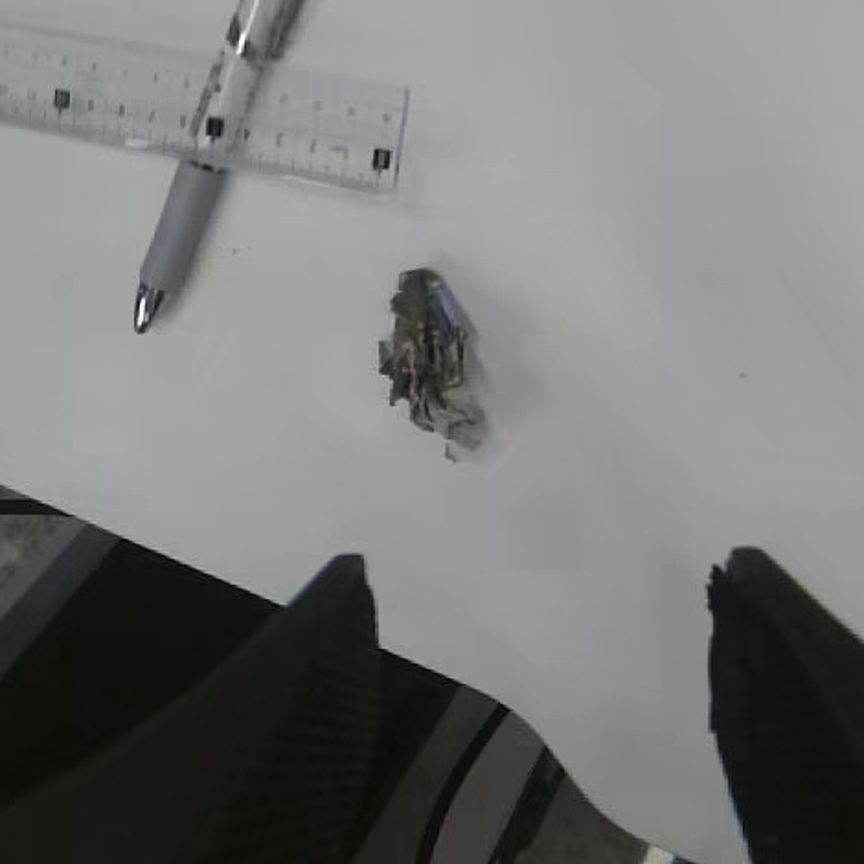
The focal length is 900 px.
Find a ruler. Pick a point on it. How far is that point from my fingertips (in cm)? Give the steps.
Where the fingertips would meet: pixel (539, 578), depth ≈ 12.1 cm
Ruler: pixel (317, 127), depth ≈ 24.4 cm
Forward = object depth - fingertip depth = 24.4 - 12.1 = 12.3 cm
Right of the fingertips ≈ -6.1 cm
Down from the fingertips ≈ -9.6 cm
Distance = sqrt(forward^2 + right^2 + down^2) = sqrt(12.3^2 + (-6.1)^2 + (-9.6)^2) = 16.8 cm
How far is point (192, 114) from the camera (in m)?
0.253
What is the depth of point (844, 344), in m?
0.246
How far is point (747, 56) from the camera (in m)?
0.237
